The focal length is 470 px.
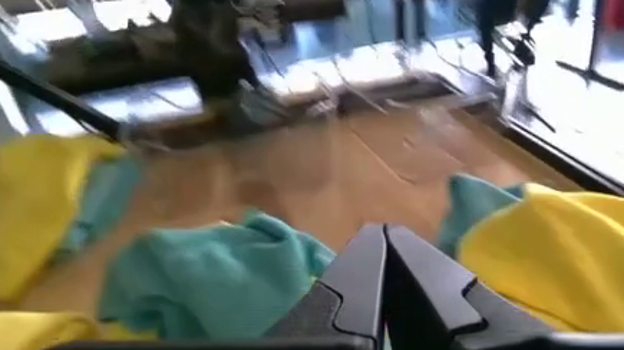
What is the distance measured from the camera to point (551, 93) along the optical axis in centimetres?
294.6

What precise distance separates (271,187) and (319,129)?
17.8cm

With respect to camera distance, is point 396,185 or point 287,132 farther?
point 287,132

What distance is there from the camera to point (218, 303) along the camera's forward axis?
1.029 feet

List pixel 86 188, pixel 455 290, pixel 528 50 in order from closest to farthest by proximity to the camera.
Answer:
pixel 455 290 < pixel 86 188 < pixel 528 50

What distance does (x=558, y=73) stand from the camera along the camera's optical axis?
10.656 feet

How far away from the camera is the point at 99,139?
2.035ft

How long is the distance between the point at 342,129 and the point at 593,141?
2.128m

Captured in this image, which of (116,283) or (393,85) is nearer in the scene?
(116,283)

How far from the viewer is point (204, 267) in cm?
33.5

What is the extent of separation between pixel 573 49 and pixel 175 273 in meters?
4.002

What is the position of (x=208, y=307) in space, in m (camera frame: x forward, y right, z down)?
(0.314, -0.068, 0.087)

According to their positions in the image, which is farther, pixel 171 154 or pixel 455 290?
pixel 171 154

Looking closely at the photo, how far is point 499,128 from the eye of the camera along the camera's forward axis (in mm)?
657

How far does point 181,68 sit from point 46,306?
0.687 m

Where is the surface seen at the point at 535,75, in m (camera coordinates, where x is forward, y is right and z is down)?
(3.299, 1.650, -0.735)

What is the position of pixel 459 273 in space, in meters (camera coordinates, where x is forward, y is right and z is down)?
(0.077, 0.025, 0.016)

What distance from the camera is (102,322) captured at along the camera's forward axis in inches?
15.28

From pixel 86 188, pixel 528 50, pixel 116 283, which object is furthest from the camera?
pixel 528 50

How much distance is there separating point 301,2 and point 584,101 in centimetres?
244.0

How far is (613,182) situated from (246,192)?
0.427m

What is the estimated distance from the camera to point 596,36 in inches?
131.86

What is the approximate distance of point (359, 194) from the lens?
1.842ft
